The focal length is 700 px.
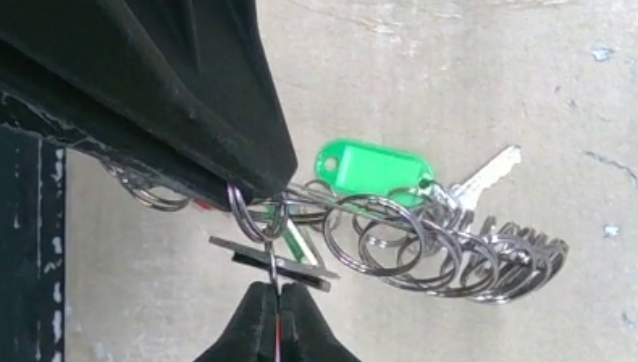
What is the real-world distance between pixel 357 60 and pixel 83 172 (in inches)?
5.04

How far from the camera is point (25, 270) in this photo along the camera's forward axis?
301 mm

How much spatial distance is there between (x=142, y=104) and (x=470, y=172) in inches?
8.31

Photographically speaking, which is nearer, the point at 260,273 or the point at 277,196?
the point at 277,196

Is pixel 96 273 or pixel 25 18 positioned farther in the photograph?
pixel 96 273

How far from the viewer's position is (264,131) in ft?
0.41

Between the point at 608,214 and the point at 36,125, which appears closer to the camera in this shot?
the point at 36,125

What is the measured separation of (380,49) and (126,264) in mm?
141

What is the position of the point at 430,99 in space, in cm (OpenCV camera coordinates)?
(4.5, -3.3, 29.3)

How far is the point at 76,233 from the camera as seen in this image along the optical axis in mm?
303

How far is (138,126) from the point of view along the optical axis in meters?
0.10

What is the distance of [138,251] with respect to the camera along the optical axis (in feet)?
0.98

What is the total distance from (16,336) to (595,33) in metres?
0.28

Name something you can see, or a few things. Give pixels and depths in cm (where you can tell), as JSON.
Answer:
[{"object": "flat ring", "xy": [268, 256]}, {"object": "green tag", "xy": [372, 170], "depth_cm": 28.9}, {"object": "silver key", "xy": [485, 170], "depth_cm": 28.9}]

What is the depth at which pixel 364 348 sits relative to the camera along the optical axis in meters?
0.29

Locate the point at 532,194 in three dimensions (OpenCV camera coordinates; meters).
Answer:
(0.086, 0.006, 0.288)

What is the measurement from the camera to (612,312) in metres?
0.28

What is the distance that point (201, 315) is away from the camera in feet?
0.97
